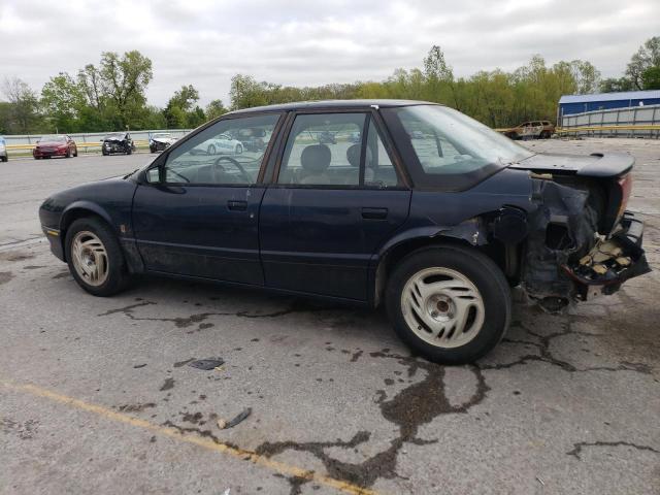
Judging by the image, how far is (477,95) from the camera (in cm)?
6862

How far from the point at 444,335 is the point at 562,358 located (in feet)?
2.50

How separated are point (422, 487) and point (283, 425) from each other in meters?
0.77

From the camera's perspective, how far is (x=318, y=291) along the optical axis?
3.54 metres

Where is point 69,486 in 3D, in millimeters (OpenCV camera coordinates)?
(-1093, 1002, 2143)

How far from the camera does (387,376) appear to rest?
3.00 m

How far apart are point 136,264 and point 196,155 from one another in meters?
1.09

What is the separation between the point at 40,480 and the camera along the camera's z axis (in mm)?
2182

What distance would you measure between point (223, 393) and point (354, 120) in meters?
1.94

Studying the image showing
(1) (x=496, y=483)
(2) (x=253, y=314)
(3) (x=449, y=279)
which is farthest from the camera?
(2) (x=253, y=314)

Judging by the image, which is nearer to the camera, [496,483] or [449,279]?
[496,483]

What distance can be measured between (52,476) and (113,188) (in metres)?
2.68

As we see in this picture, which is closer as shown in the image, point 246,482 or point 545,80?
point 246,482

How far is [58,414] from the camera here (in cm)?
268

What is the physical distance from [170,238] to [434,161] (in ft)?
7.02

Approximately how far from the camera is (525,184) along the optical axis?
2.94 meters

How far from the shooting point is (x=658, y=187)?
10.3 metres

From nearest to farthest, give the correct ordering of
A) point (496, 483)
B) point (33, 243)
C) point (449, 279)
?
point (496, 483), point (449, 279), point (33, 243)

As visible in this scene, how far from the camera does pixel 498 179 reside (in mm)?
3014

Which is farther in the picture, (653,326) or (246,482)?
(653,326)

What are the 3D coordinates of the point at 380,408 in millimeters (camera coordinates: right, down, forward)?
(261, 841, 2660)

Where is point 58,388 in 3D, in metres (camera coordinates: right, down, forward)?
(-1.57, 0.81, 2.95)

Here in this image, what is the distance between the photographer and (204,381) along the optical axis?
3.00 metres
